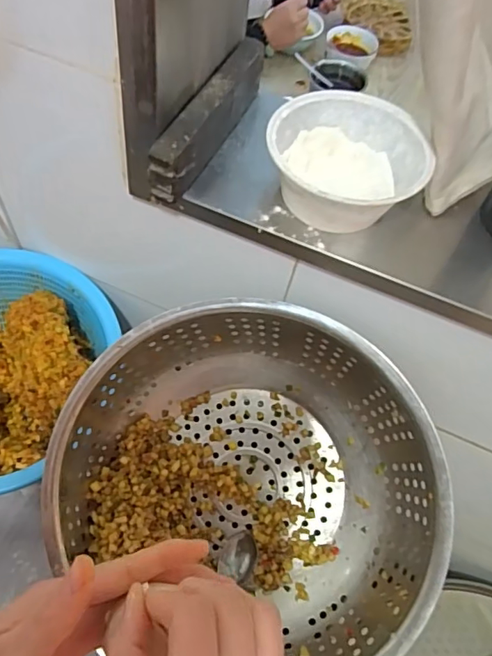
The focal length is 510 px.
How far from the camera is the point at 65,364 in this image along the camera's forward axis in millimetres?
592

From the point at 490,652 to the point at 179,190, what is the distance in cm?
88.4

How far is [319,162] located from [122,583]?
417 mm

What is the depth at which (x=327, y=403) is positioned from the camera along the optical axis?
0.606m

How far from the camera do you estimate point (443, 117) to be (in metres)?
0.440

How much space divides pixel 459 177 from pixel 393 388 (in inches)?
8.12

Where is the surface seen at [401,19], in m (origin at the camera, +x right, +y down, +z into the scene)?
(0.408, -0.832, 1.487)

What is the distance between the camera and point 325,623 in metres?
0.541

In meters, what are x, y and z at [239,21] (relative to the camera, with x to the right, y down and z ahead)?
(-0.012, -0.298, 0.523)

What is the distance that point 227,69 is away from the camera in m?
0.511

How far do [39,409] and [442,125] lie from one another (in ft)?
1.687

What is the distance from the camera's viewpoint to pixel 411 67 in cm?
146.1

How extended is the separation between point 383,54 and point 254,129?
1099mm

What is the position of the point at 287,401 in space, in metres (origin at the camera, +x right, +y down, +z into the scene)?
(0.045, 0.093, 0.620)

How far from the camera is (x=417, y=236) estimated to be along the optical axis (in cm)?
52.1

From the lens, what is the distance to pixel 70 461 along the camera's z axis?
1.815ft

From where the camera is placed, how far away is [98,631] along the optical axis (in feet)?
0.947

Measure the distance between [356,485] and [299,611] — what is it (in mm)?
154
